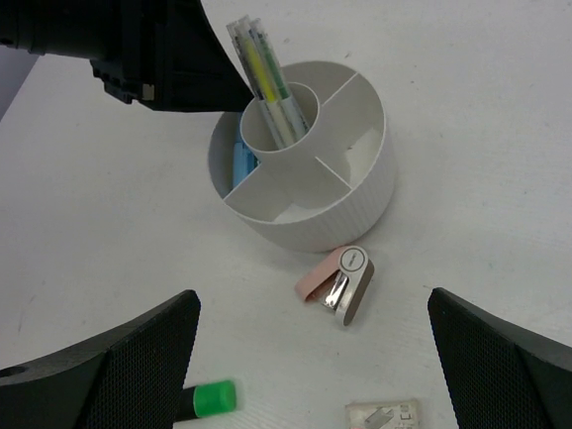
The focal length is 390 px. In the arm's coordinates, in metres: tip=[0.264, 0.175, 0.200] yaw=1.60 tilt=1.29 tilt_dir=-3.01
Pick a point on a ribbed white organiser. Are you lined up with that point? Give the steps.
Ribbed white organiser: at (320, 223)
Spot straight below the gripper: (391, 351)
Gap right in the picture ≈ -0.035 m
Gap up in the picture ≈ 0.085 m
Picture right, in the arm's axes = (cos(yaw), sin(yaw)) = (cos(1.60), sin(1.60)) = (-0.029, 1.000)
Picture up, in the arm's axes = (-sin(yaw), cos(yaw)) = (-1.000, -0.029)
Move = gap right · picture right + gap up · picture up = -0.035 · (-0.029, 1.000) + 0.085 · (-1.000, -0.029) = (-0.084, -0.037) m
New position = tip + move = (0.264, 0.175) + (-0.084, -0.037) = (0.180, 0.138) m
Length of the move = √((-0.084)² + (-0.037)²) = 0.092 m
Lined up (within 0.02 m)? 0.092 ≥ 0.02, so no
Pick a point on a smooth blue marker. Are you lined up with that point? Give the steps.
Smooth blue marker: at (240, 163)
Spot straight below the gripper: (391, 351)
Gap right in the picture ≈ -0.099 m
Gap up in the picture ≈ 0.143 m
Picture right, in the arm's axes = (cos(yaw), sin(yaw)) = (cos(1.60), sin(1.60)) = (-0.029, 1.000)
Picture up, in the arm's axes = (-sin(yaw), cos(yaw)) = (-1.000, -0.029)
Move = gap right · picture right + gap up · picture up = -0.099 · (-0.029, 1.000) + 0.143 · (-1.000, -0.029) = (-0.140, -0.103) m
New position = tip + move = (0.264, 0.175) + (-0.140, -0.103) = (0.124, 0.072) m
Length of the move = √((-0.140)² + (-0.103)²) = 0.174 m
Lined up (within 0.02 m)? 0.174 ≥ 0.02, so no
